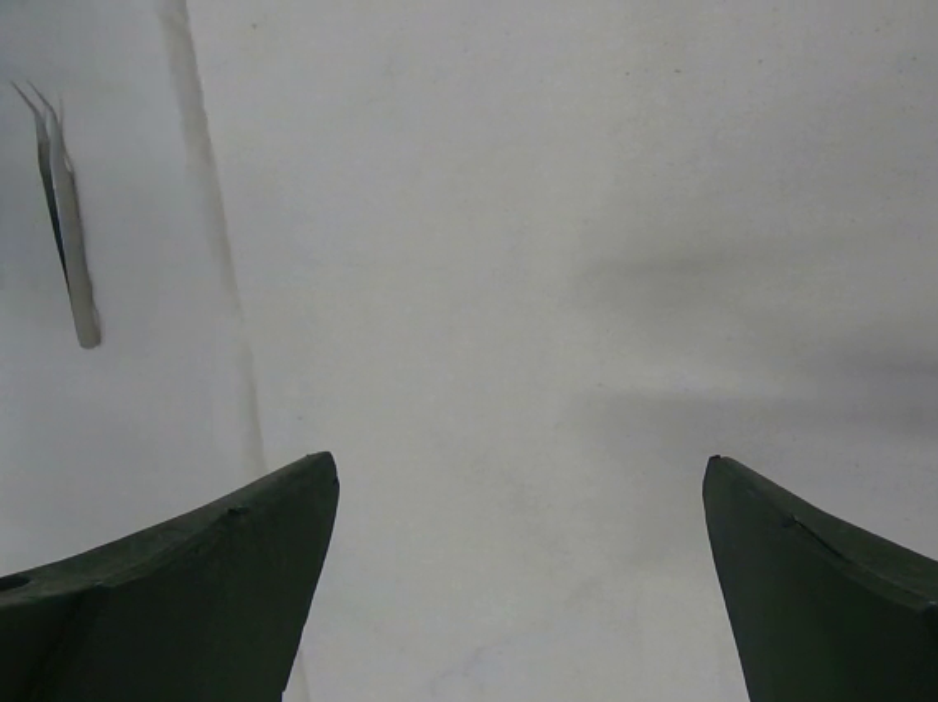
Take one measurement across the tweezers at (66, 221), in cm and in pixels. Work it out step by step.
True size ≈ 12.0 cm
Endpoints: (31, 83), (98, 345)
Size in the image = √((98 − 31)² + (345 − 83)²) = 270 px
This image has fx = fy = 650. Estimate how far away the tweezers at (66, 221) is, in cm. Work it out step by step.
Depth = focal length × true size / size in the image = 650 × 12.0 / 270 = 28.9 cm
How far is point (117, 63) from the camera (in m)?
0.268
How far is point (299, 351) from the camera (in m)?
0.271
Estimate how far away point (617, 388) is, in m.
0.221
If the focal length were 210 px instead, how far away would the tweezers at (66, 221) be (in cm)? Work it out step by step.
Depth = focal length × true size / size in the image = 210 × 12.0 / 270 = 9.3 cm
